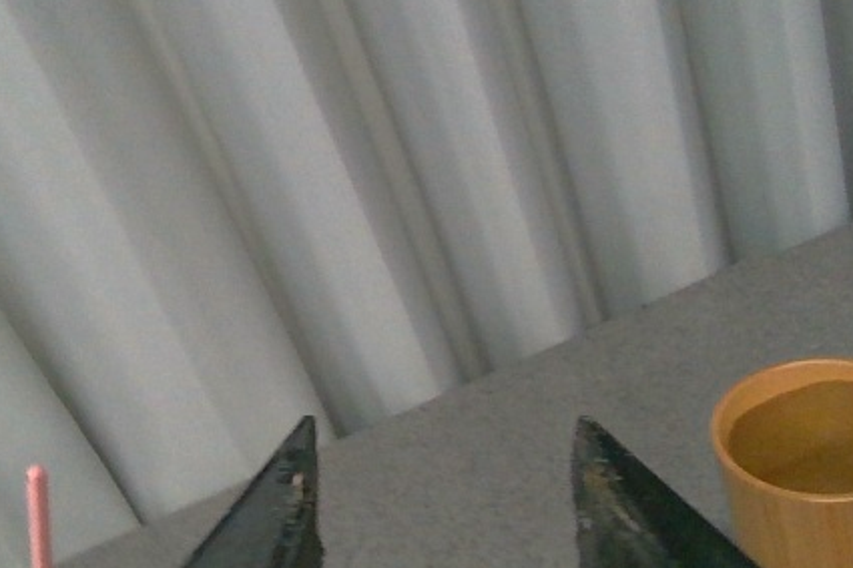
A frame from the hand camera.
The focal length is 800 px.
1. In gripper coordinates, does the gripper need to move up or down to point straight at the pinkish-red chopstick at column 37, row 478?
The gripper should go down.
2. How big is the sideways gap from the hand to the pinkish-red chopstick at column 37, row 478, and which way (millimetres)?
151 millimetres left.
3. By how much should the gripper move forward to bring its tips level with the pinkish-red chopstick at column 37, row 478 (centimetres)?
I'd say 17.6 centimetres.
